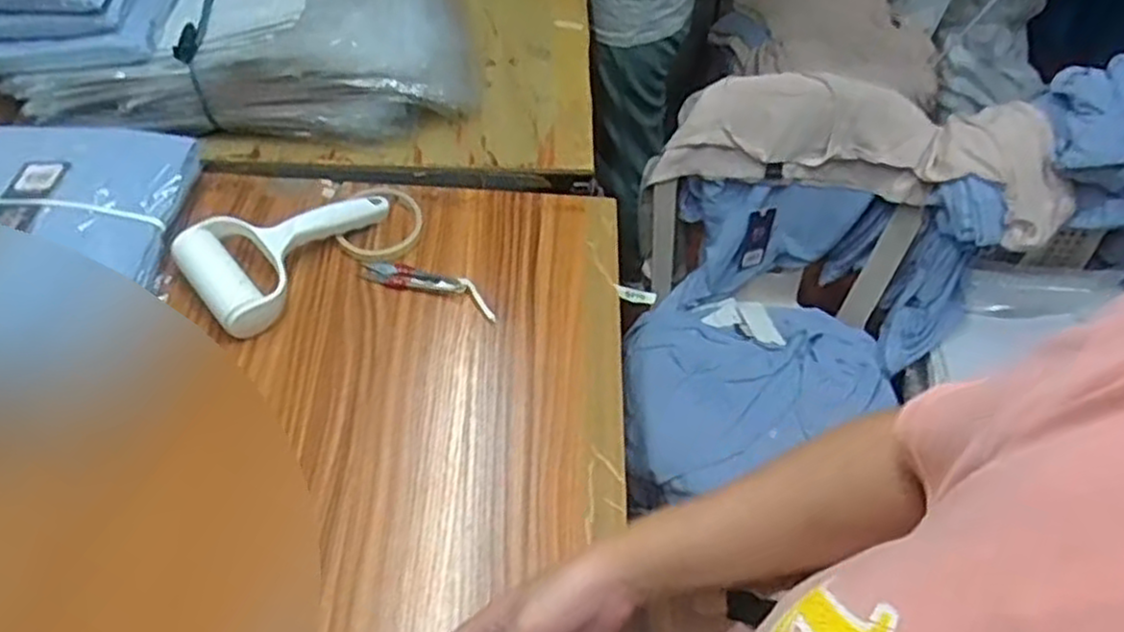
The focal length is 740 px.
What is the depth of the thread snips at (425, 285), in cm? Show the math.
Opposite edges: (361, 267), (495, 314)
True size ~ 13.1 cm
Size in the image = sqrt((495 - 361)**2 + (314 - 267)**2) = 142 px
Distance from the camera = focal length * true size / size in the image = 740 * 13.1 / 142 = 68.3 cm
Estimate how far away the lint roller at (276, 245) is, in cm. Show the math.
Opposite edges: (229, 335), (379, 195)
True size ~ 19.1 cm
Size in the image = sqrt((379 - 229)**2 + (335 - 195)**2) = 205 px
Distance from the camera = focal length * true size / size in the image = 740 * 19.1 / 205 = 68.9 cm
